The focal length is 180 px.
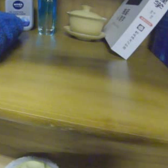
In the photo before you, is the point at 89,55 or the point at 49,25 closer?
the point at 89,55

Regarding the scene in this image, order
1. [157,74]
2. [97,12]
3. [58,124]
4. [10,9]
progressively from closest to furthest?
[58,124] < [157,74] < [10,9] < [97,12]

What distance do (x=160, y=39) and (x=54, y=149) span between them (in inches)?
12.88

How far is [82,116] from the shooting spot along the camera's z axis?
13.7 centimetres

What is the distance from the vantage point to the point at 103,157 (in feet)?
0.77

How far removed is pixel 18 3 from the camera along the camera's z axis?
0.32 metres

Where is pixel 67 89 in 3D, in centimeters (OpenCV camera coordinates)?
(-1.6, 0.6, 16.8)

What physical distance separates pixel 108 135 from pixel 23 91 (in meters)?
0.09

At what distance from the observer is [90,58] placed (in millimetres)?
257

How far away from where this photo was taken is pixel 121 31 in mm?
278

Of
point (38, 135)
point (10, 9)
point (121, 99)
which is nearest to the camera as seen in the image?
point (121, 99)

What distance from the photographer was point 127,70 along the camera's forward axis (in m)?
0.25

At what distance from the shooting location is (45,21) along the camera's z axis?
1.100ft

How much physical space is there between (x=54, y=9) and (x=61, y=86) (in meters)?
0.24

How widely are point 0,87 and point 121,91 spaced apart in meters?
0.12

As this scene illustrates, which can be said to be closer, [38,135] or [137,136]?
[137,136]

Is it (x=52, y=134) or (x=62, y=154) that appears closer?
(x=62, y=154)

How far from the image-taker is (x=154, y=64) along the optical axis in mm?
313

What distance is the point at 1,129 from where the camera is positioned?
0.24 m

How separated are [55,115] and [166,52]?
28.8 cm

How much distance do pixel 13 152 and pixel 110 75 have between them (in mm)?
175

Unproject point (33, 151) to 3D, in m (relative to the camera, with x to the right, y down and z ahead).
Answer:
(-0.066, 0.107, 0.216)

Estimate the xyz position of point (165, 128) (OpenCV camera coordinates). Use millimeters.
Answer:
(82, 42, 151)
